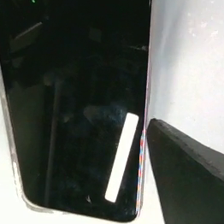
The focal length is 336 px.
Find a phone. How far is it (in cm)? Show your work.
Position in the image: (73, 88)
Edges: (4, 91), (146, 91)
Span in the image = 146 - 4 = 142 px
Real span ≈ 7.3 cm
Distance from the camera = focal length · real span / span in the image = 336 · 7.3 / 142 = 17.3 cm
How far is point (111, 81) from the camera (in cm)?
16.4
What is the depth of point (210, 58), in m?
0.16
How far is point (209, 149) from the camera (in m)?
0.10
